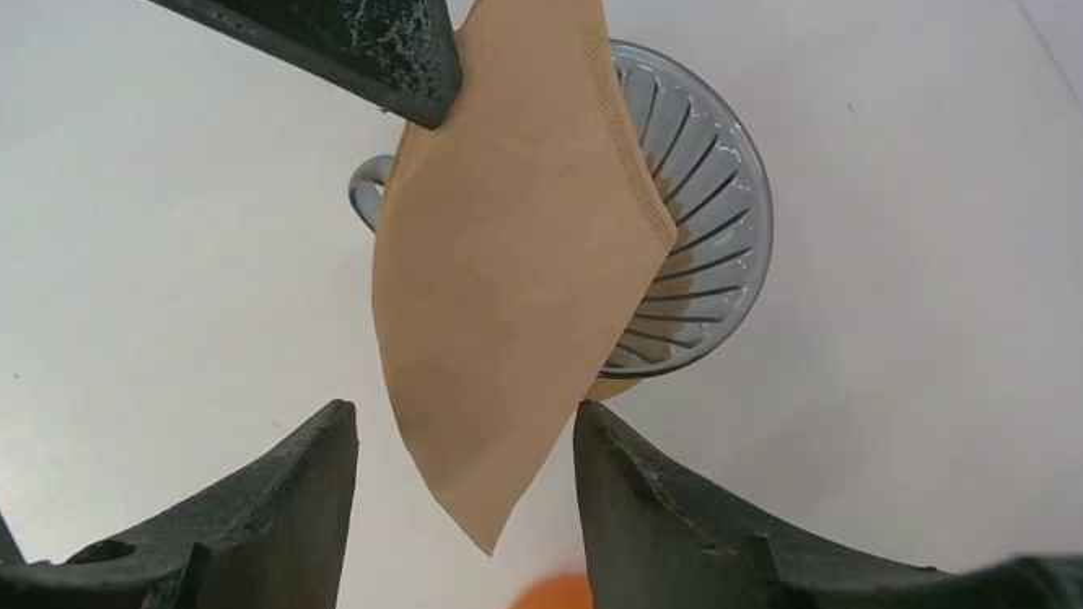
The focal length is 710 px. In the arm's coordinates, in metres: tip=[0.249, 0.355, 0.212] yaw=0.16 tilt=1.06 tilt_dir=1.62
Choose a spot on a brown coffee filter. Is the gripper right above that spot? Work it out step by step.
Brown coffee filter: pixel (526, 223)
Where the gripper would land: (450, 417)
Error right in the picture ≈ 0.015 m
Error up in the picture ≈ 0.045 m
Picture right, in the arm's axes = (cos(yaw), sin(yaw)) = (cos(0.16), sin(0.16)) = (0.987, 0.159)
Picture up, in the arm's axes = (-sin(yaw), cos(yaw)) = (-0.159, 0.987)
Move = error right · picture right + error up · picture up = 0.015 · (0.987, 0.159) + 0.045 · (-0.159, 0.987) = (0.008, 0.047) m
Goal = tip + move = (0.249, 0.355) + (0.008, 0.047) = (0.257, 0.402) m
Length of the move = √(0.008² + 0.047²) = 0.048 m
Lined up (within 0.02 m)? 0.048 ≥ 0.02, so no
